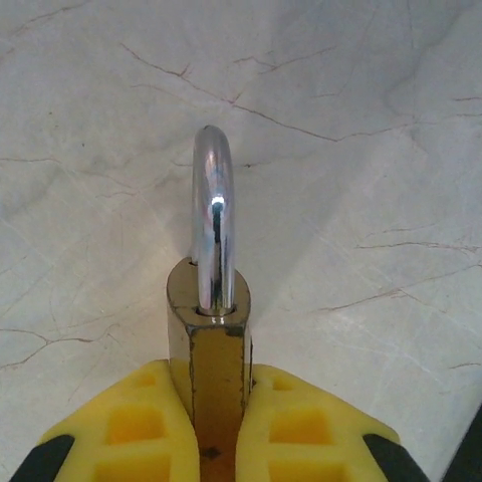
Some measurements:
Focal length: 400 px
(1) Is the gap between the gripper fingertips and the worn brass padlock at (207,293) at most 2.2 centimeters, measured in a straight line? Answer yes or no.
Solution: no
(2) Measured from the camera's view, what's the offset of the silver shackle at (212,243) from the worn brass padlock at (207,293) in left/right, up/down and forward/back? I need it in cm.
Solution: right 0.1 centimeters; up 0.9 centimeters; back 0.2 centimeters
